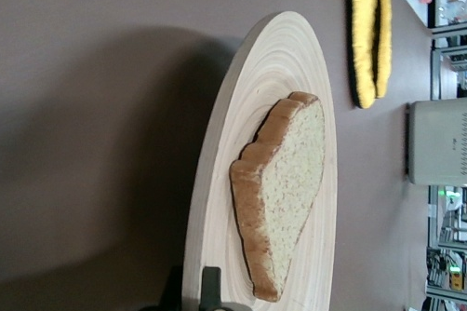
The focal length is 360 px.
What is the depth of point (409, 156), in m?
1.056
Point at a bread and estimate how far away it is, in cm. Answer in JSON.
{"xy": [276, 172], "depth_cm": 22.0}
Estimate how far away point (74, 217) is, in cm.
17.3
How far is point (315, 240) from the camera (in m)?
0.339
